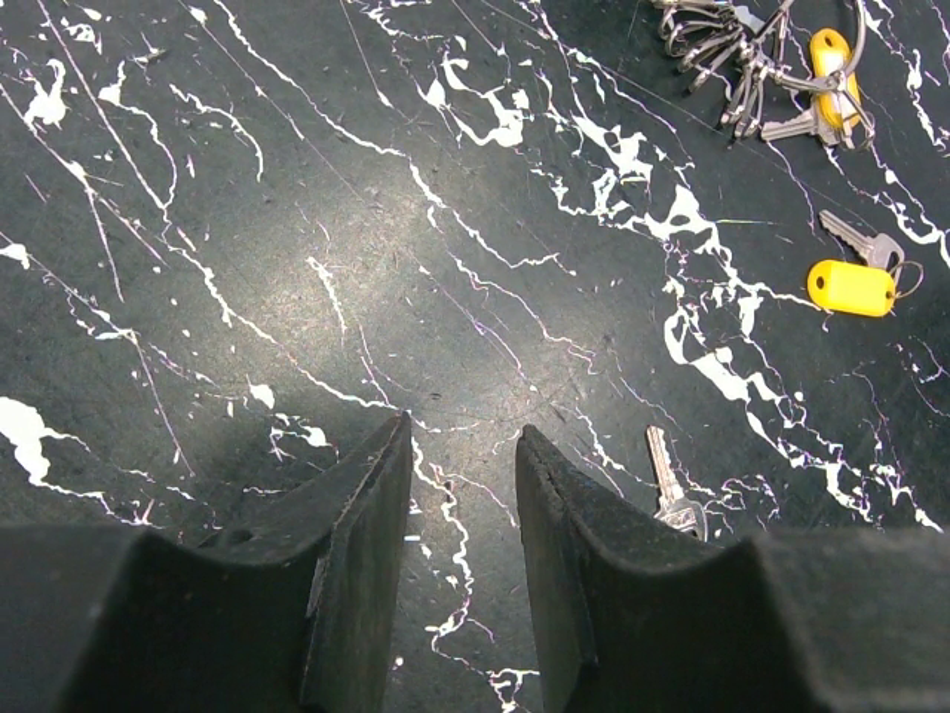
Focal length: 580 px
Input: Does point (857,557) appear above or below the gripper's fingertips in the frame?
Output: below
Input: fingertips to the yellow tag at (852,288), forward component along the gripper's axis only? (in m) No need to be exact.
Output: approximately 0.11 metres
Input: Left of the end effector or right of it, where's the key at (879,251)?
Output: right
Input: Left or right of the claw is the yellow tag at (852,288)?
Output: right
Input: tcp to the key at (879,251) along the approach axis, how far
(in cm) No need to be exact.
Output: approximately 13 centimetres
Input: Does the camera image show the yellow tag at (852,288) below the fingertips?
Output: no
